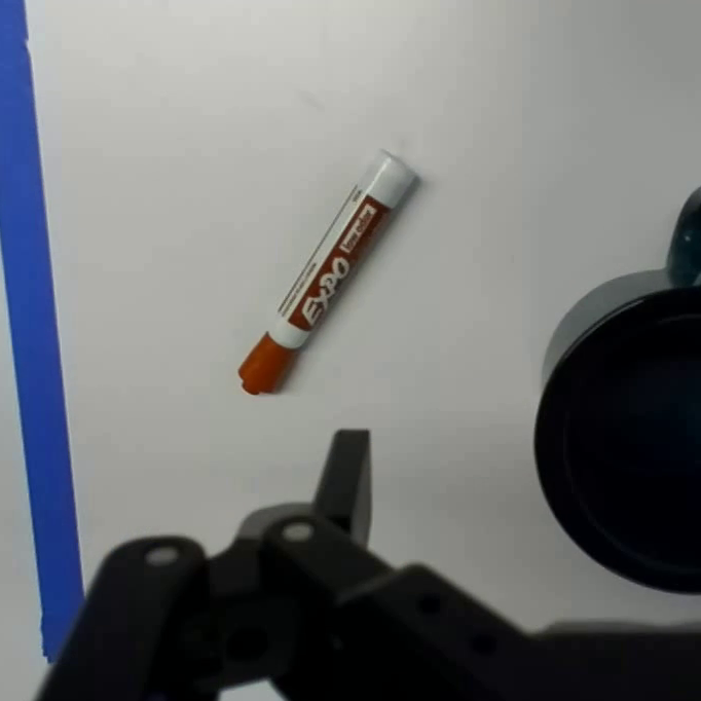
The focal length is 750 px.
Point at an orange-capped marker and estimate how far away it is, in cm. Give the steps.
Position in the image: (330, 271)
Edge pixels: (246, 392), (402, 161)
Apparent span = √((402 − 246)² + (392 − 161)²) = 279 px
Actual span ≈ 12.2 cm
Depth = focal length × actual span ÷ apparent span = 750 × 12.2 ÷ 279 = 32.8 cm
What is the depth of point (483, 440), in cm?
33.9
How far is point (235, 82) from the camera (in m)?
0.31
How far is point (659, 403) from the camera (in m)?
0.30
